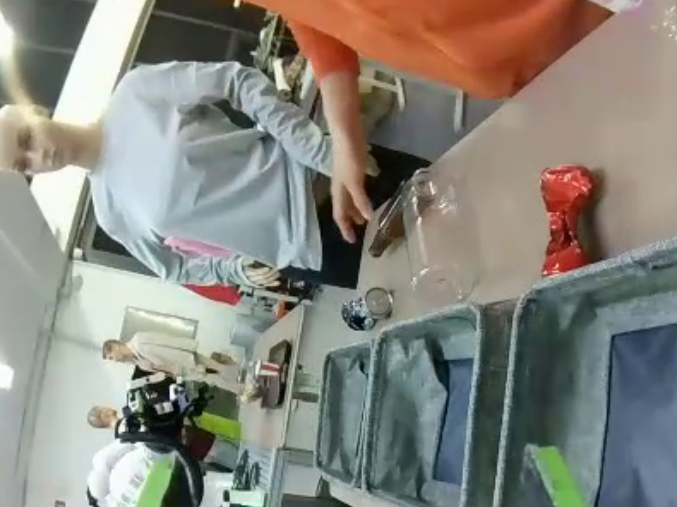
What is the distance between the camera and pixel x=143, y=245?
Depth: 1.472 m.

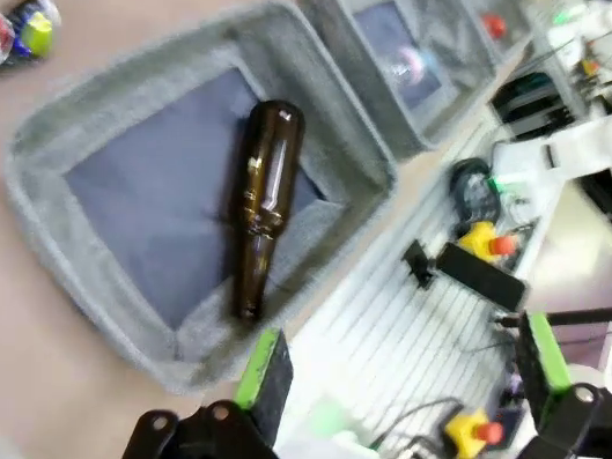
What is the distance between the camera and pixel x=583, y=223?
Depth: 1.008 m.

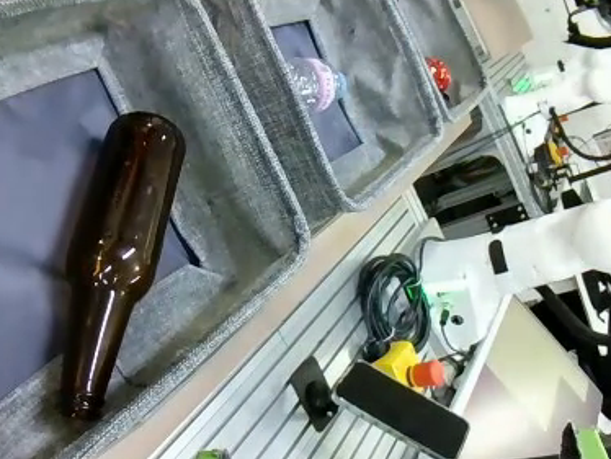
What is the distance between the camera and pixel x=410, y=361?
Depth: 0.812 m.

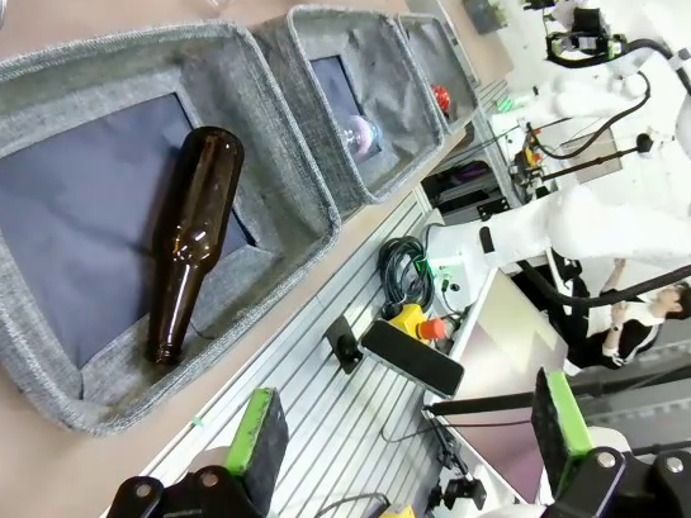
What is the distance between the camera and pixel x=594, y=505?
Depth: 0.071 m.

